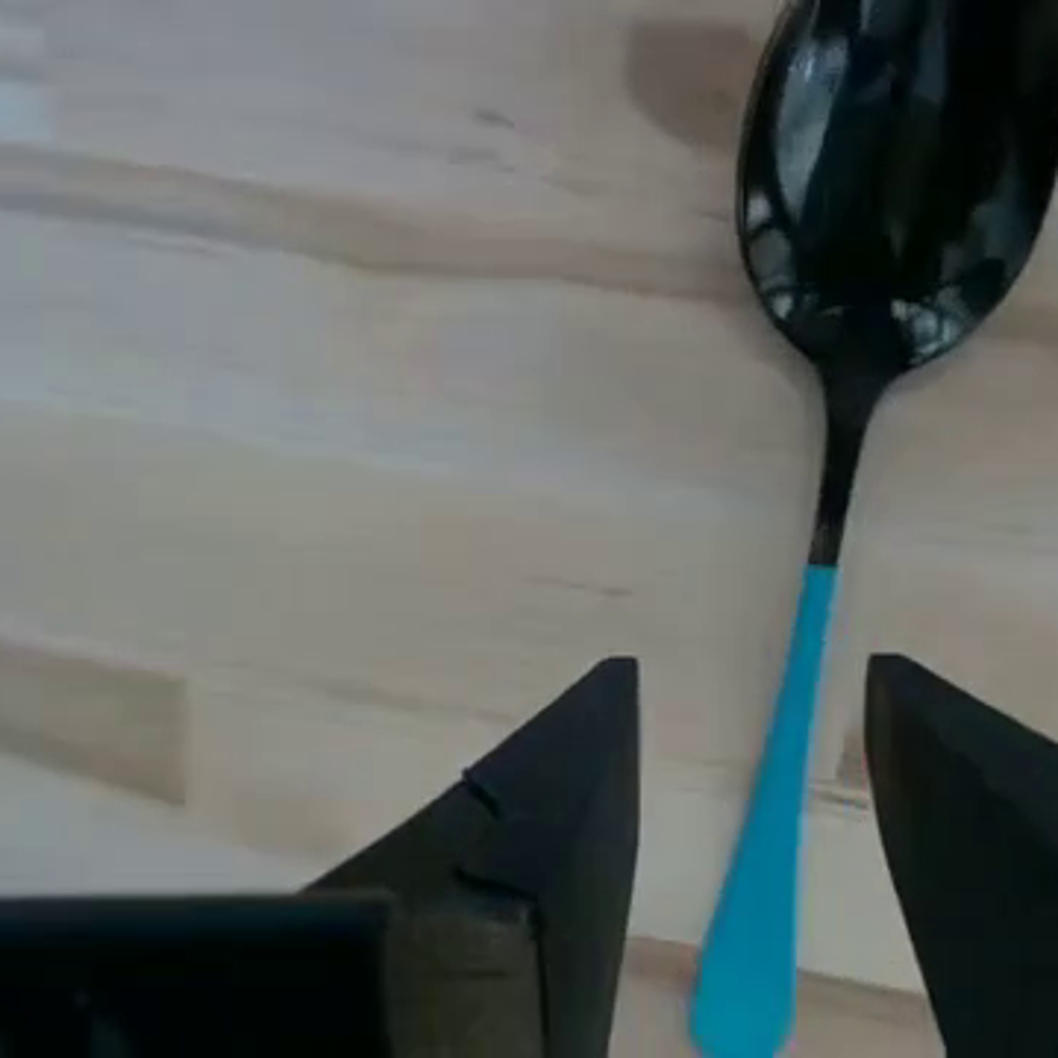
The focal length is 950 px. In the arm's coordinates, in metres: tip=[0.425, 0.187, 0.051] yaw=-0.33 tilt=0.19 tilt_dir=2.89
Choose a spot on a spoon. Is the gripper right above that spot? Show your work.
Spoon: at (839, 495)
Spot straight below the gripper: (802, 516)
Offset right in the picture ≈ 0.006 m
Offset up in the picture ≈ 0.005 m
Picture right, in the arm's axes = (cos(yaw), sin(yaw)) = (cos(-0.33), sin(-0.33)) = (0.946, -0.324)
Picture up, in the arm's axes = (-sin(yaw), cos(yaw)) = (0.324, 0.946)
Move = offset right × picture right + offset up × picture up = 0.006 × (0.946, -0.324) + 0.005 × (0.324, 0.946) = (0.007, 0.003) m
New position = tip + move = (0.425, 0.187) + (0.007, 0.003) = (0.432, 0.190) m
Length of the move = √(0.007² + 0.003²) = 0.008 m
Lined up (within 0.02 m)? 0.008 < 0.02, so yes
